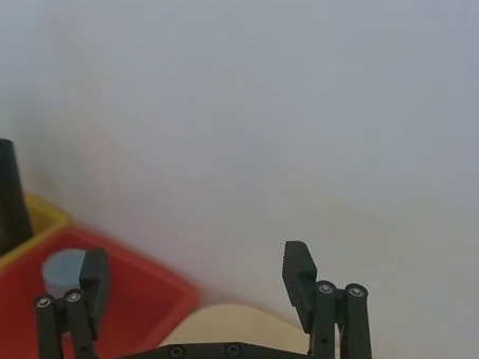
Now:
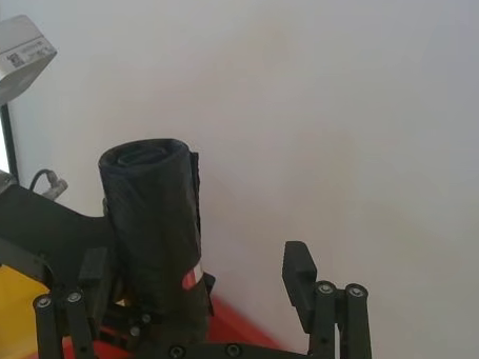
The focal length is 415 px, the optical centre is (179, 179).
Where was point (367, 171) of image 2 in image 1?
[236, 88]
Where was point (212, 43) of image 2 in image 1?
out of view
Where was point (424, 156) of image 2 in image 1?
[285, 68]
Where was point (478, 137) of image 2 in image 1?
[328, 44]
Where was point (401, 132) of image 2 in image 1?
[263, 46]
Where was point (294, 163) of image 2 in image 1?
[166, 89]
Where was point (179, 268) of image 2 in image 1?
moved
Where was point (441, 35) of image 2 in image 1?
out of view
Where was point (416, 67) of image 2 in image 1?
out of view
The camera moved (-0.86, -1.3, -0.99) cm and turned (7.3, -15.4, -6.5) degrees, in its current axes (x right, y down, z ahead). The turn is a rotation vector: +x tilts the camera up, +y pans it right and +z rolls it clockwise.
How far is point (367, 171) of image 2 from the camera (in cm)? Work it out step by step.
Same point in image 1: (236, 88)
Lens distortion: small
Without the rotation = (236, 88) rotated by (-7.3, 15.4, 6.5) degrees = (362, 151)
Shift in y = 151 - 171 = -20 px
Pixels from centre = 151 - 179 = -28 px
Depth = (focal length * move down - pixels from centre * move ahead) / shift = (415 * (-1.3) - (-28) * (-0.99)) / (-20) = (-539.5 - 27.72) / (-20) = -567.22 / (-20) = 28.4 cm
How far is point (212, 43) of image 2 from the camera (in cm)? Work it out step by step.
Same point in image 1: out of view, so can't triangulate
Depth ~ 38.7 cm
